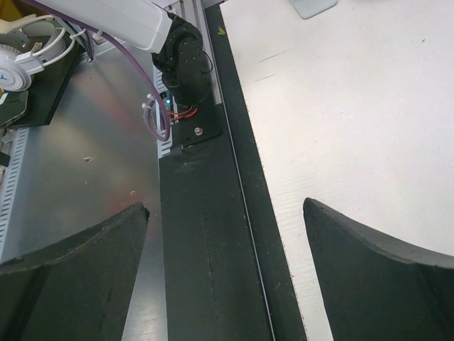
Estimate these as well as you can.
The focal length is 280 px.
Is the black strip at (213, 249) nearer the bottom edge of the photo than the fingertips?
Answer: yes
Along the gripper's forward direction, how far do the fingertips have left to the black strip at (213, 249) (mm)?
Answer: 75
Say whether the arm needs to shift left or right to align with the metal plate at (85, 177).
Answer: left
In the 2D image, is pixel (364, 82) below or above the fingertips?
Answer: above
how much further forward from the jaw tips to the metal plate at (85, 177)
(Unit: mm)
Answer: 234
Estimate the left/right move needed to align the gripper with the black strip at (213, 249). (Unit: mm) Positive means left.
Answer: 18
